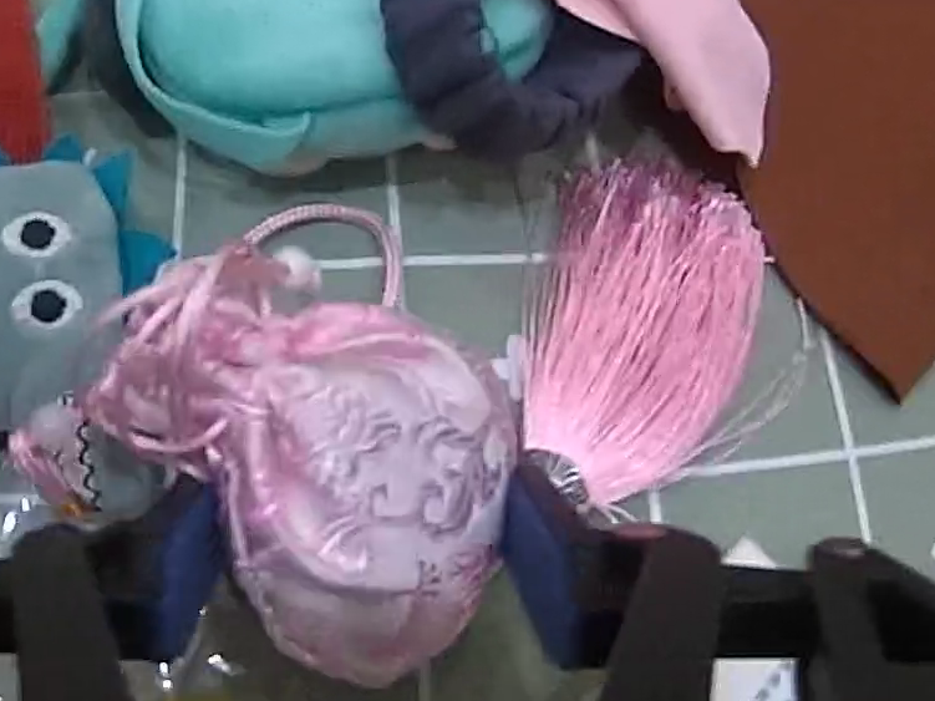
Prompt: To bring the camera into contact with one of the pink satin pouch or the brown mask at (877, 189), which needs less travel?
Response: the pink satin pouch

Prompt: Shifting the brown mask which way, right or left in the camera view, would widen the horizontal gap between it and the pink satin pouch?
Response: right

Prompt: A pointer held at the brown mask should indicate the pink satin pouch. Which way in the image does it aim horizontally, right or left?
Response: left

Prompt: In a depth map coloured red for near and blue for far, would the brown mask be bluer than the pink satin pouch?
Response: yes

